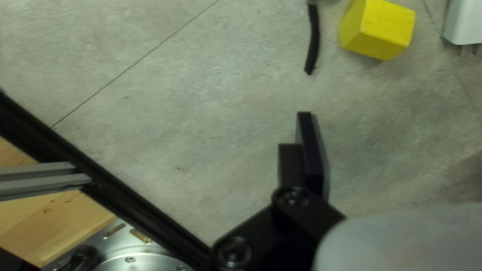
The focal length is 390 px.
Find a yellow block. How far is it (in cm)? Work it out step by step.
Position in the image: (375, 29)
Endpoints: (343, 17), (410, 39)
Apparent size = sqrt((410 - 343)**2 + (39 - 17)**2) = 71 px
Physical size ~ 5.2 cm
Depth = focal length * physical size / apparent size = 390 * 5.2 / 71 = 28.6 cm
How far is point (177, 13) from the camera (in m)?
0.29
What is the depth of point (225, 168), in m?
0.38
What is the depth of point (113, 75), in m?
0.31
